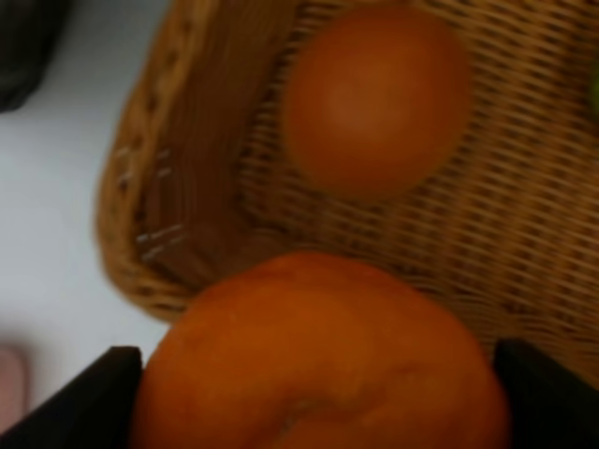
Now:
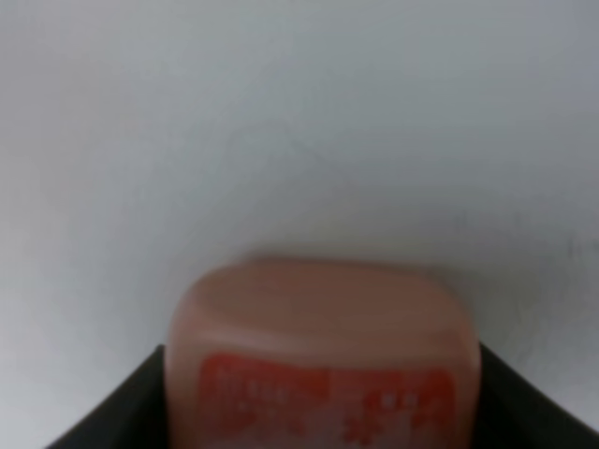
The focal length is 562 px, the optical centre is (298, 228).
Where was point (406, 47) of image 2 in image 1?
[18, 230]
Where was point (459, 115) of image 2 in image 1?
[44, 260]
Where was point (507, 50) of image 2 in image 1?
[64, 233]
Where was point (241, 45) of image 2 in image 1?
out of view
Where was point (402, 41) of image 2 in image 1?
[16, 228]
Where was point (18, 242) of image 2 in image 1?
out of view
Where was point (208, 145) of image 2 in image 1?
out of view
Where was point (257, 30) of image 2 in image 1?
out of view
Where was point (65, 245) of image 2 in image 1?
out of view
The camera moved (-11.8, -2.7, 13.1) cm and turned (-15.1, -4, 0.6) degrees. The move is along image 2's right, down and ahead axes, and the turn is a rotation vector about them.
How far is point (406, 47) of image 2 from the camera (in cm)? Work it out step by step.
In image 1: (18, 230)
Lens distortion: small
Corrected for the turn = (18, 230) rotated by (15.1, 4, -0.6) degrees = (56, 84)
Parallax in x = 56 - 406 = -350 px
Pixels from centre = 56 - 298 = -242 px
Depth = (focal length * move right - pixels from centre * move ahead) / parallax = (562 * (-11.8) - (-242) * 13.1) / (-350) = (-6631.6 - (-3170.2)) / (-350) = -3461.4 / (-350) = 9.9 cm
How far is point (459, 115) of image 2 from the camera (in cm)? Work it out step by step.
In image 1: (44, 260)
Lens distortion: small
Corrected for the turn = (44, 260) rotated by (15.1, 4, -0.6) degrees = (85, 114)
Parallax in x = 85 - 459 = -374 px
Pixels from centre = 85 - 298 = -213 px
Depth = (focal length * move right - pixels from centre * move ahead) / parallax = (562 * (-11.8) - (-213) * 13.1) / (-374) = (-6631.6 - (-2790.3)) / (-374) = -3841.3 / (-374) = 10.3 cm
